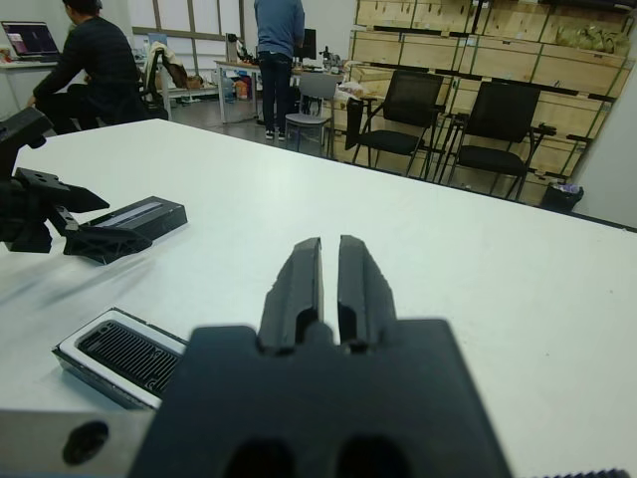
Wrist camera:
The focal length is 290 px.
From where the picture was taken, pixel x=325, y=190 is about 0.530 m away.
The distance between the camera and pixel x=540, y=181 comes out to 2.352 m.
Along the camera's viewing axis, pixel x=191, y=63 is 4.645 m out.
